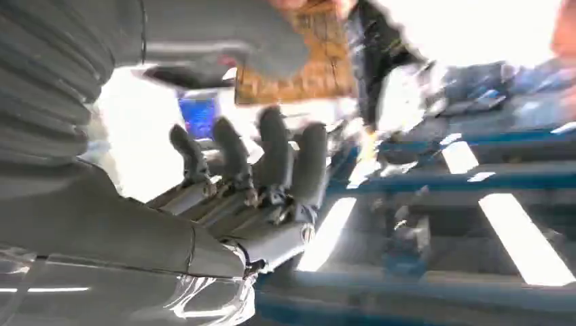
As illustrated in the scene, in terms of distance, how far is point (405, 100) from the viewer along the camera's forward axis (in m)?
1.599

